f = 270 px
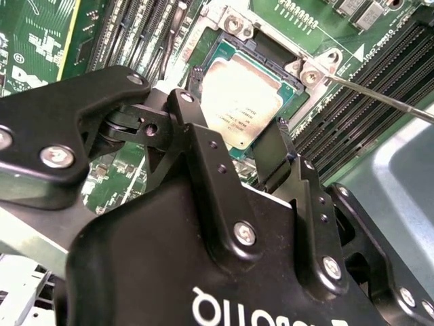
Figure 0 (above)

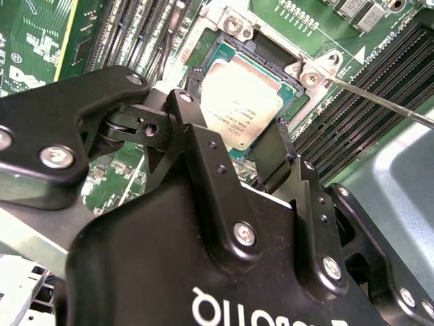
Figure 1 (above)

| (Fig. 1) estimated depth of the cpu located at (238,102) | 6 inches |
